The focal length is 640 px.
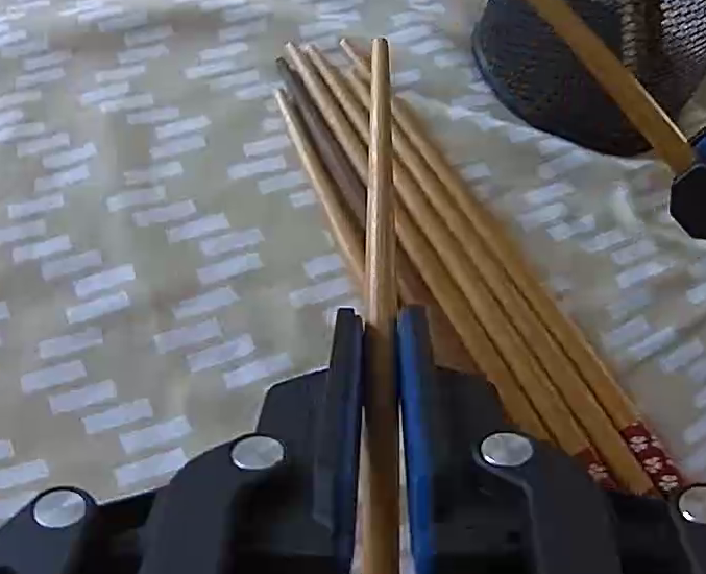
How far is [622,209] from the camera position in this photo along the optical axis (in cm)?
18.2

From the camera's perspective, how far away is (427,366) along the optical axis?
4.09 inches

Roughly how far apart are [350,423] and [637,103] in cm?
9.6

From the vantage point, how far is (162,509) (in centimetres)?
7.5

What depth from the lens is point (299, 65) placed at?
0.627 feet

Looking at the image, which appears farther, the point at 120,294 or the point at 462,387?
the point at 120,294

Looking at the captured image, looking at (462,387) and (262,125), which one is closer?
(462,387)

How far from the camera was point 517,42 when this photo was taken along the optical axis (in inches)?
7.19

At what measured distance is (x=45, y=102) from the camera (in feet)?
0.566

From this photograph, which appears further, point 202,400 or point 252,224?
point 252,224

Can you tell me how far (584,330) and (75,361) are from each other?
4.99 inches

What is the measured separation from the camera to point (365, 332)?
0.408ft

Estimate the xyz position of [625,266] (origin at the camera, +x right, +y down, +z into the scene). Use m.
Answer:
(0.078, -0.004, 0.173)

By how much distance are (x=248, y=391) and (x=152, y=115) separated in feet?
0.285

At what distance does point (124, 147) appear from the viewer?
0.555 ft

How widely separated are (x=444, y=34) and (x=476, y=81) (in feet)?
0.077

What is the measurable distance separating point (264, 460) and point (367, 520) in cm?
3.8

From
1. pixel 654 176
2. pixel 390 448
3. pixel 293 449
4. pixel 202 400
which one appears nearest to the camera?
pixel 293 449

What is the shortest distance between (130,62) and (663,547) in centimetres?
18.8

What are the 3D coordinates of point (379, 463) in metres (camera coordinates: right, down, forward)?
(0.004, 0.032, 0.114)

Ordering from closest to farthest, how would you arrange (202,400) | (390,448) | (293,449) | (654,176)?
1. (293,449)
2. (390,448)
3. (202,400)
4. (654,176)

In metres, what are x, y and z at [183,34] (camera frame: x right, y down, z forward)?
(-0.056, -0.080, 0.192)

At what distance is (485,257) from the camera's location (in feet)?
0.537
